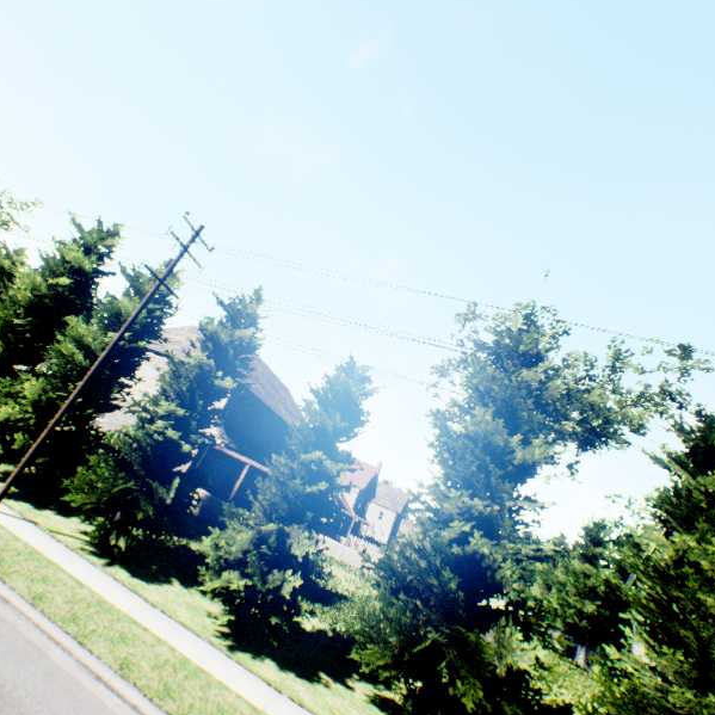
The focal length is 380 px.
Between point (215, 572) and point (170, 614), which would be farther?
point (215, 572)

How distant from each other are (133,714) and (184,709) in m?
0.86

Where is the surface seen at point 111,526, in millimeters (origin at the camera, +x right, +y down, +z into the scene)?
(-8058, 5584, 12621)

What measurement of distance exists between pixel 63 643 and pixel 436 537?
7940mm

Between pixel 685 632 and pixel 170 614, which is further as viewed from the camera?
pixel 170 614

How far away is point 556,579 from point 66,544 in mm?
52208

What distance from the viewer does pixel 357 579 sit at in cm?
2185

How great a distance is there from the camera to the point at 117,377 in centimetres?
1766

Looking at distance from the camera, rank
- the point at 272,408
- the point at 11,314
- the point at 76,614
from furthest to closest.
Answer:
the point at 272,408 > the point at 11,314 > the point at 76,614

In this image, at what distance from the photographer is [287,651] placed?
11.5 meters

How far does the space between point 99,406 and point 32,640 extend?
10584 millimetres

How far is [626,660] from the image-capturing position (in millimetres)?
8985

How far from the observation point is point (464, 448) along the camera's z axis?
11303 mm

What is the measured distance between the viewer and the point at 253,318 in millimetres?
16008

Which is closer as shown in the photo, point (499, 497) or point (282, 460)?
point (499, 497)

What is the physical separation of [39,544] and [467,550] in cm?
1167

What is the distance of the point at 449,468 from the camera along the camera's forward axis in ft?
36.3

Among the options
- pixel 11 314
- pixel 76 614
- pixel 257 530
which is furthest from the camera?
pixel 11 314

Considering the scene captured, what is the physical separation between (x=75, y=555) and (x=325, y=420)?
815 cm

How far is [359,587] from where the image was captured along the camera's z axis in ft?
66.0

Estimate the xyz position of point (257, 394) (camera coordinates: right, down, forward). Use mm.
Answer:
(-6514, 2453, 24976)

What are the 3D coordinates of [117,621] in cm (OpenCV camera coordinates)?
(-538, 594, 865)

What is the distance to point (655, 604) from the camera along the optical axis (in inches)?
368
